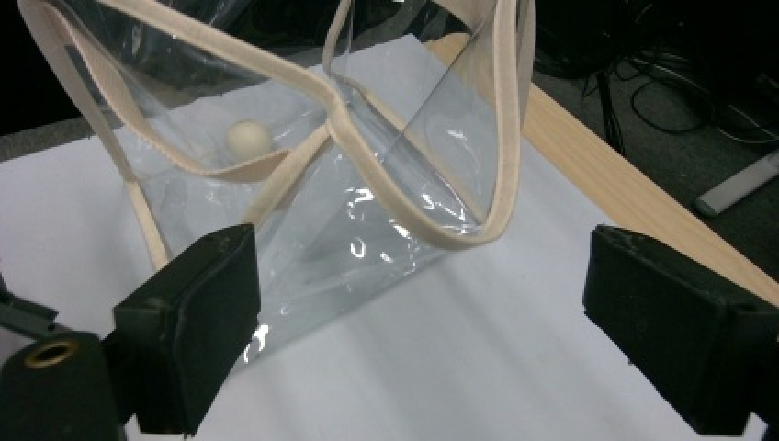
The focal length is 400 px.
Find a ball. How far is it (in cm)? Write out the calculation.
Position in the image: (248, 138)
Edge pixels: (229, 146), (269, 132)
Size in pixels = √((269 - 229)² + (146 - 132)²) = 42 px
Physical size ≈ 4.0 cm
Distance = focal length · physical size / size in pixels = 400 · 4.0 / 42 = 38.1 cm
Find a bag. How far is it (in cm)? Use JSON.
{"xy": [368, 157], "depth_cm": 15.0}
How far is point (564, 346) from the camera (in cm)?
29.1
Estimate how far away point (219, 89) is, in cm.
40.7
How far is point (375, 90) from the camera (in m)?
0.435
